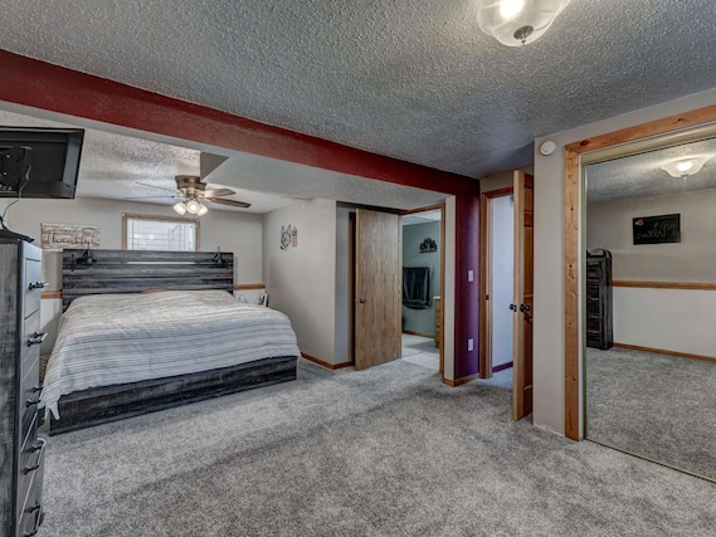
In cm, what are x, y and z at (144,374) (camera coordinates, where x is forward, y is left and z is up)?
(306, 185, -91)

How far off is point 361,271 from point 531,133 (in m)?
2.41

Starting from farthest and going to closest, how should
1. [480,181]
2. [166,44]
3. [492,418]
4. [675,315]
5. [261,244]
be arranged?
[261,244], [480,181], [492,418], [675,315], [166,44]

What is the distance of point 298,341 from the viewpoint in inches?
201

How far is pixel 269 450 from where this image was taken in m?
2.41

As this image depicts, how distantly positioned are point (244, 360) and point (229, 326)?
0.38 meters

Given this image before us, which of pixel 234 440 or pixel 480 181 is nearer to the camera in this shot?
pixel 234 440

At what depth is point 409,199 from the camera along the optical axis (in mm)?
3870

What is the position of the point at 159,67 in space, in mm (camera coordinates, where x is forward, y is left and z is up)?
(1759, 987, 1000)

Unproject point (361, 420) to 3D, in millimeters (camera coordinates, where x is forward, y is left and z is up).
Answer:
(2859, -31, -1236)

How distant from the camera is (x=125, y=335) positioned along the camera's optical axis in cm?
307

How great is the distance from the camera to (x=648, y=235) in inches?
92.7

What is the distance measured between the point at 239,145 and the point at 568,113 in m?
2.16

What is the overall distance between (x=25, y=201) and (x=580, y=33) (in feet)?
20.3

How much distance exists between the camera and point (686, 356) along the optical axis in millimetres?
2243

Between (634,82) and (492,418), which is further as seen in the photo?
(492,418)

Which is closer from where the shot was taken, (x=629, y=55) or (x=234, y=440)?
(x=629, y=55)

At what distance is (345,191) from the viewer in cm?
349

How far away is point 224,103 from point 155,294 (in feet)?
12.6

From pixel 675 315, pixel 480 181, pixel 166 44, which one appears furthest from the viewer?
pixel 480 181

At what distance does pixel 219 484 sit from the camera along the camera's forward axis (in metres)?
2.04

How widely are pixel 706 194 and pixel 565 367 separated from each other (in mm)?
1386

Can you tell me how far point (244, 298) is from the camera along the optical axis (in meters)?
6.10
